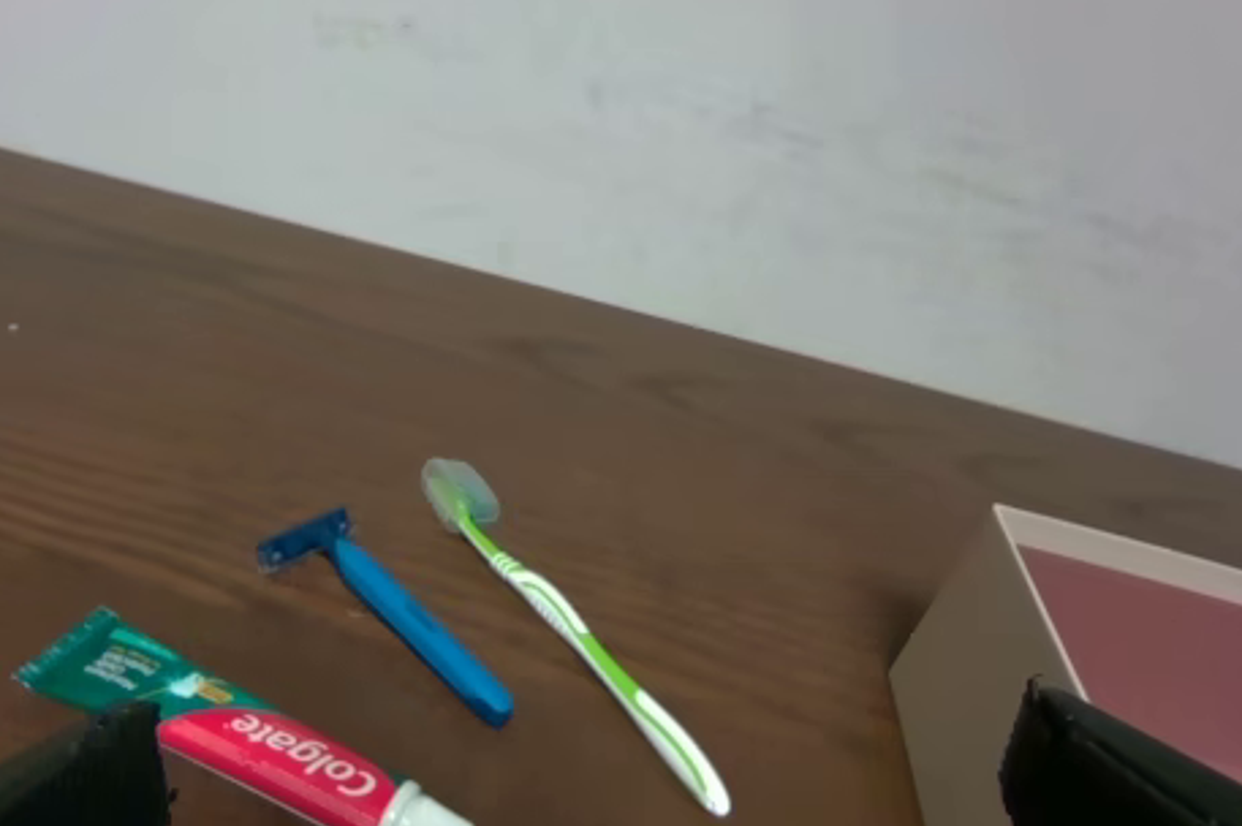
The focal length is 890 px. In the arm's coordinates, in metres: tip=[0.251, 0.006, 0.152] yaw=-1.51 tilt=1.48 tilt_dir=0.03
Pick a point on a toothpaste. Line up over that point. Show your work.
Toothpaste: at (251, 743)
Going straight down, the gripper lands: below the picture
Offset right in the picture: about -0.054 m
Offset up in the picture: about 0.106 m
Picture right, in the arm's axes = (cos(yaw), sin(yaw)) = (cos(-1.51), sin(-1.51)) = (0.061, -0.998)
Picture up, in the arm's axes = (-sin(yaw), cos(yaw)) = (0.998, 0.061)
Move = offset right * picture right + offset up * picture up = -0.054 * (0.061, -0.998) + 0.106 * (0.998, 0.061) = (0.102, 0.060) m
New position = tip + move = (0.251, 0.006) + (0.102, 0.060) = (0.353, 0.066) m
Distance to move = sqrt(0.102^2 + 0.060^2) = 0.118 m
Lined up already (within 0.02 m)? 0.118 >= 0.02, so no
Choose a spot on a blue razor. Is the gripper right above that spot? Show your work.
Blue razor: at (387, 620)
Going straight down, the gripper lands: below the picture
Offset right in the picture: about -0.023 m
Offset up in the picture: about 0.174 m
Picture right, in the arm's axes = (cos(yaw), sin(yaw)) = (cos(-1.51), sin(-1.51)) = (0.061, -0.998)
Picture up, in the arm's axes = (-sin(yaw), cos(yaw)) = (0.998, 0.061)
Move = offset right * picture right + offset up * picture up = -0.023 * (0.061, -0.998) + 0.174 * (0.998, 0.061) = (0.172, 0.034) m
New position = tip + move = (0.251, 0.006) + (0.172, 0.034) = (0.423, 0.040) m
Distance to move = sqrt(0.172^2 + 0.034^2) = 0.175 m
Lined up (within 0.02 m)? 0.175 >= 0.02, so no
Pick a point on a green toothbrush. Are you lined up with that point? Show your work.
Green toothbrush: at (577, 642)
Going straight down, the gripper lands: below the picture
Offset right in the picture: about 0.047 m
Offset up in the picture: about 0.179 m
Picture right, in the arm's axes = (cos(yaw), sin(yaw)) = (cos(-1.51), sin(-1.51)) = (0.061, -0.998)
Picture up, in the arm's axes = (-sin(yaw), cos(yaw)) = (0.998, 0.061)
Move = offset right * picture right + offset up * picture up = 0.047 * (0.061, -0.998) + 0.179 * (0.998, 0.061) = (0.182, -0.036) m
New position = tip + move = (0.251, 0.006) + (0.182, -0.036) = (0.433, -0.030) m
Distance to move = sqrt(0.182^2 + (-0.036)^2) = 0.186 m
Lined up (within 0.02 m)? 0.186 >= 0.02, so no
